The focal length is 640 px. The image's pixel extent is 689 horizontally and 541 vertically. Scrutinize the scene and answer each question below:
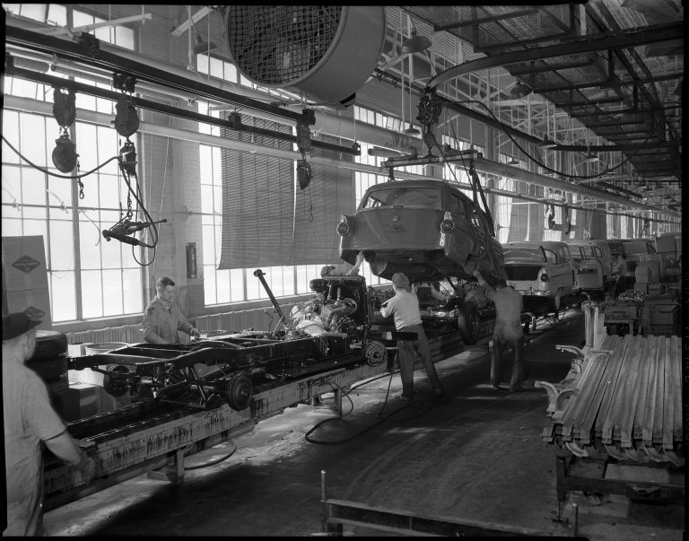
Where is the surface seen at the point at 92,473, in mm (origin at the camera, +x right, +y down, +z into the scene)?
(-1660, 1338, 4223)

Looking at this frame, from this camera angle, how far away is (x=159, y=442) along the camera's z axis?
4.79 metres

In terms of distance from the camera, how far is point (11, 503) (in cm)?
297

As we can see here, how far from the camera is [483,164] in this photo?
10.8 m

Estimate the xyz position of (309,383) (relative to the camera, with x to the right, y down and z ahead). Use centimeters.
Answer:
(-35, 114, 647)

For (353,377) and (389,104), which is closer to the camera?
(353,377)

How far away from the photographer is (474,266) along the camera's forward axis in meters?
8.94

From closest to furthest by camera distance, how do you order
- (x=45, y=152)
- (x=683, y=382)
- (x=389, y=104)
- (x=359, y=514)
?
(x=683, y=382) < (x=359, y=514) < (x=45, y=152) < (x=389, y=104)

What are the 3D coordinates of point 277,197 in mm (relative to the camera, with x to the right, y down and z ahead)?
(-1421, -1545, 13609)

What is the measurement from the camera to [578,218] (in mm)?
39281

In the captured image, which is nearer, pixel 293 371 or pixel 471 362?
pixel 293 371

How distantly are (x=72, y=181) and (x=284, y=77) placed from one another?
8.90 meters

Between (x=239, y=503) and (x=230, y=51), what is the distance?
11.5 feet

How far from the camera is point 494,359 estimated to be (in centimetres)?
930

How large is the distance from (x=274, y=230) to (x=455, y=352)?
5290 mm

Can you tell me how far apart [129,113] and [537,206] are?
87.1ft

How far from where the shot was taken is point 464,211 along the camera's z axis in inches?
353

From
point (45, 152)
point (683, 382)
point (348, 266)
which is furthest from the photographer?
point (348, 266)

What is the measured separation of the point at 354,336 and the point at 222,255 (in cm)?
558

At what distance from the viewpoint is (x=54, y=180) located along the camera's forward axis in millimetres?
10453

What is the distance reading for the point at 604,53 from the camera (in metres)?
7.64

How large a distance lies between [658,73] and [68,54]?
28.0 ft

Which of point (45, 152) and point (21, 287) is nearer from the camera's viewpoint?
point (21, 287)
